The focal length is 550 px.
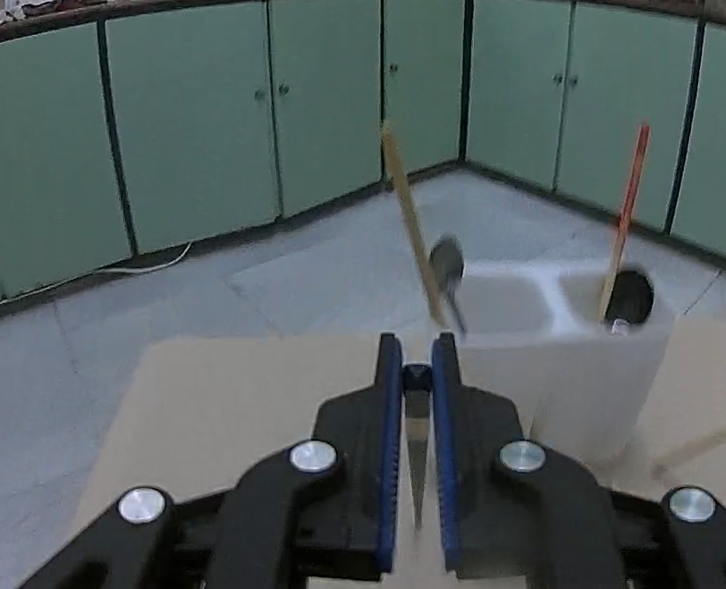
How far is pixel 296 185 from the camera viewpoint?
5.823 ft

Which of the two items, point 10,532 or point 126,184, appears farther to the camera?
point 126,184

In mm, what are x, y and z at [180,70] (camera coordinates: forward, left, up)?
(1369, 518, 600)

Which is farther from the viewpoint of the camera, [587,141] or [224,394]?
[587,141]

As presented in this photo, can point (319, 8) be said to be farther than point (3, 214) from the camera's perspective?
Yes

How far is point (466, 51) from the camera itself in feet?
6.552

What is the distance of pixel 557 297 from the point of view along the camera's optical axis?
0.312m

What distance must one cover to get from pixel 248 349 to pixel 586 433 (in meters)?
0.286

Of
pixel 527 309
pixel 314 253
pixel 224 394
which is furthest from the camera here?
pixel 314 253

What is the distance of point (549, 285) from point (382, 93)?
65.92 inches

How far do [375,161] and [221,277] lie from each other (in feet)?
2.422

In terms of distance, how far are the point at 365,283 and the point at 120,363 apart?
2.284 ft

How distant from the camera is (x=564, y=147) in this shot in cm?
181.5

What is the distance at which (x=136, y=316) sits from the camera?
4.569ft

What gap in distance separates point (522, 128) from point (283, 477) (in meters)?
2.064

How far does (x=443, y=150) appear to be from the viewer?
7.103 ft

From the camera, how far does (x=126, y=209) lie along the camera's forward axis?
1.474m

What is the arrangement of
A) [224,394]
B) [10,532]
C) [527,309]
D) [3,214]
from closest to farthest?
[527,309] → [224,394] → [10,532] → [3,214]

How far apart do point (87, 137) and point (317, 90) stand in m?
0.742

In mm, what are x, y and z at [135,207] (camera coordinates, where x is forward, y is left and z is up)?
(1486, 663, 233)

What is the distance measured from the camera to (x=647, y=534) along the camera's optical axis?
0.211 feet

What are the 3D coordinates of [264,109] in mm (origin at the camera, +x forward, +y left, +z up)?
(1574, 306, 548)

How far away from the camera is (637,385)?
305mm
